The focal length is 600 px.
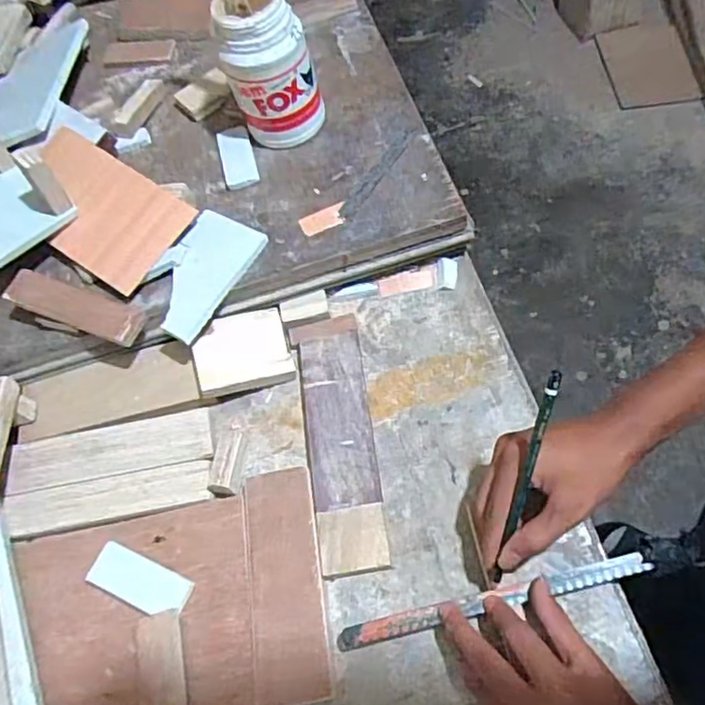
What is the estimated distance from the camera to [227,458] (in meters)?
0.486

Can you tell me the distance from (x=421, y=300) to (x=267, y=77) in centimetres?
23.8

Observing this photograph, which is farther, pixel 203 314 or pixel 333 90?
pixel 333 90

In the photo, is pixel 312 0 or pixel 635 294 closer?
pixel 312 0

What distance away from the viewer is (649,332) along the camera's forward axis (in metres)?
1.335

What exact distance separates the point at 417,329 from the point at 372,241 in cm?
8.9

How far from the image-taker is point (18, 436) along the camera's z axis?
0.526 metres

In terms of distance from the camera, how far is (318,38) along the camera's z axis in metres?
0.652

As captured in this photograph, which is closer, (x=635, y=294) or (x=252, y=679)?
(x=252, y=679)

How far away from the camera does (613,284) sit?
4.603 feet

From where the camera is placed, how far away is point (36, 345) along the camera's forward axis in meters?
0.528

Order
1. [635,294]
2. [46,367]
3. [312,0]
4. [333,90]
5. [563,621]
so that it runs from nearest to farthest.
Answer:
[563,621] < [46,367] < [333,90] < [312,0] < [635,294]

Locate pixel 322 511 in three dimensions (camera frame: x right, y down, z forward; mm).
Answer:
(-22, 120, 467)

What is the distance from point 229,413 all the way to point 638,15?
1863 mm

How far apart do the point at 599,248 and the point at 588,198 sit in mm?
165

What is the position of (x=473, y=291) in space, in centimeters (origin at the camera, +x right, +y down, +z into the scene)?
(11.2, -5.7, 55.0)

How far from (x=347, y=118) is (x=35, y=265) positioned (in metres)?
0.325

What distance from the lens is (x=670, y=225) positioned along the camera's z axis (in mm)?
1446

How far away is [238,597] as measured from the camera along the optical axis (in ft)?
1.491

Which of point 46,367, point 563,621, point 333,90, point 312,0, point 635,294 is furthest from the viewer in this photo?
point 635,294

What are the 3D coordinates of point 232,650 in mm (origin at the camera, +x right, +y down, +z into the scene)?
(-82, 206, 437)

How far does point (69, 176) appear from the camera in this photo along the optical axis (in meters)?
0.558

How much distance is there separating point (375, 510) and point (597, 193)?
4.459 ft
